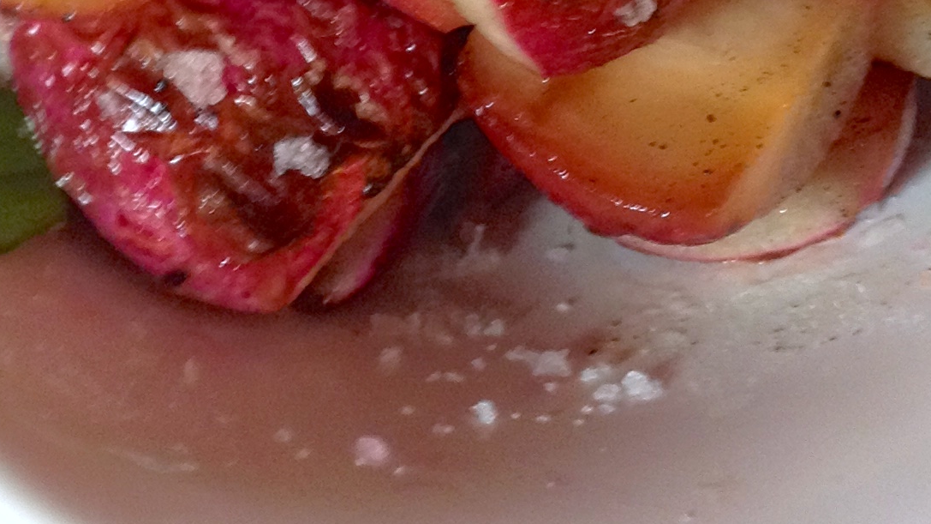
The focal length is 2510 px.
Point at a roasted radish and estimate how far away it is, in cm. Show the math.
Position in the image: (239, 123)
Edge pixels: (32, 128), (446, 117)
Size in the image = sqrt((446 - 32)^2 + (128 - 117)^2) = 414 px
True size: about 2.5 cm
Distance from the camera = focal length * true size / size in the image = 2510 * 2.5 / 414 = 15.2 cm
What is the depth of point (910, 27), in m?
0.159
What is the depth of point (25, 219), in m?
0.157
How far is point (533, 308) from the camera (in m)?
0.168
